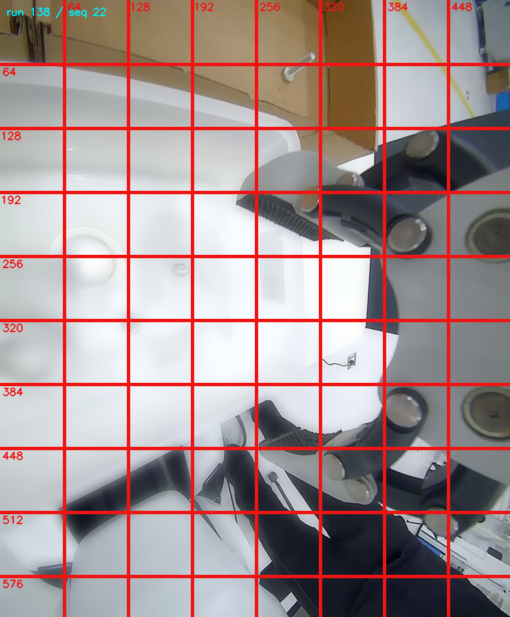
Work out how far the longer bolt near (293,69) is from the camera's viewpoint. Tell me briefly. Roughly 237mm.
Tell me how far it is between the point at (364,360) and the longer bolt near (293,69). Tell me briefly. 2195mm
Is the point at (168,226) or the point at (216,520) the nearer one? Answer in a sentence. That would be the point at (168,226).
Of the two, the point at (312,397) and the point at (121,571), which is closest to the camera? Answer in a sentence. The closer one is the point at (121,571).
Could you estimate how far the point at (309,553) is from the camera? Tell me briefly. Looks like 629mm.
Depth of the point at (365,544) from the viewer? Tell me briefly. About 584mm from the camera.
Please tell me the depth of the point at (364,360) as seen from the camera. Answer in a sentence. That's 2070mm.
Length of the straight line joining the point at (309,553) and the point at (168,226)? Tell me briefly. Somewhere around 893mm.
